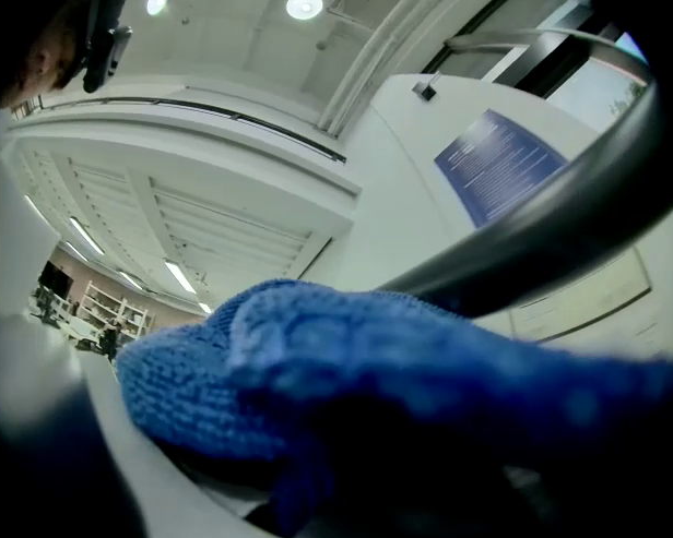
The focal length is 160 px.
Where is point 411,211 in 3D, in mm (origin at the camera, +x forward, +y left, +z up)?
(613, -302, 233)

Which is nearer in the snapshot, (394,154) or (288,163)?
(394,154)

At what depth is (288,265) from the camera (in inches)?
82.91

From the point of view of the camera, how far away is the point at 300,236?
5.387 ft

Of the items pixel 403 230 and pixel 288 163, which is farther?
pixel 288 163

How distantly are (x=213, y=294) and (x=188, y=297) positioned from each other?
771 millimetres

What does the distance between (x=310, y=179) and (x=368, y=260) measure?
722mm

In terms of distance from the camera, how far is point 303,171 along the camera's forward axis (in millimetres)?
1046

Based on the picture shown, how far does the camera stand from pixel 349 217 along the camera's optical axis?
107.5cm

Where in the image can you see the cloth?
(345,374)

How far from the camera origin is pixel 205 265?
7.124 ft

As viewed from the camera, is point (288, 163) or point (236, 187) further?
point (288, 163)

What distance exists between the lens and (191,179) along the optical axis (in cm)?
79.7

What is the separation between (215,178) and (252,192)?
26.2cm

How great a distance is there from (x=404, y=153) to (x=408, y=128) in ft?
0.728

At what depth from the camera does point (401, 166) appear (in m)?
0.744

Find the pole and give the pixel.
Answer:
[553, 226]

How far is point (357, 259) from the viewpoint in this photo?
903 mm

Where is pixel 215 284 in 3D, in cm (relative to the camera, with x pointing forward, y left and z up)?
(271.2, 228.7, -29.3)
